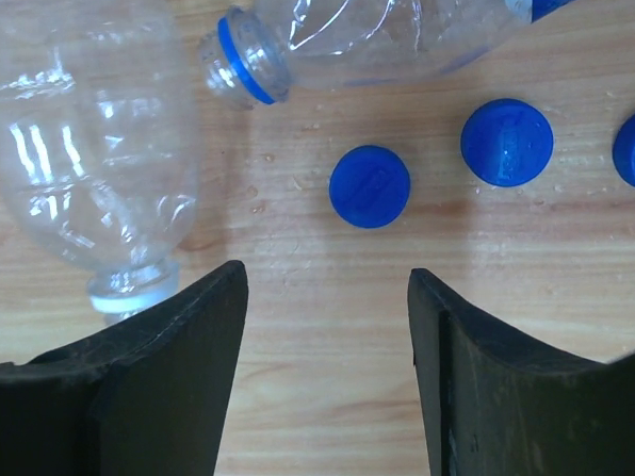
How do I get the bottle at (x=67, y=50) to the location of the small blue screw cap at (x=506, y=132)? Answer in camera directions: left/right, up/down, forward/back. Right 5.2 inches, then down 0.7 inches, then forward 1.1 inches
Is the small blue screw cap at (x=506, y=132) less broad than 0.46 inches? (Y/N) N
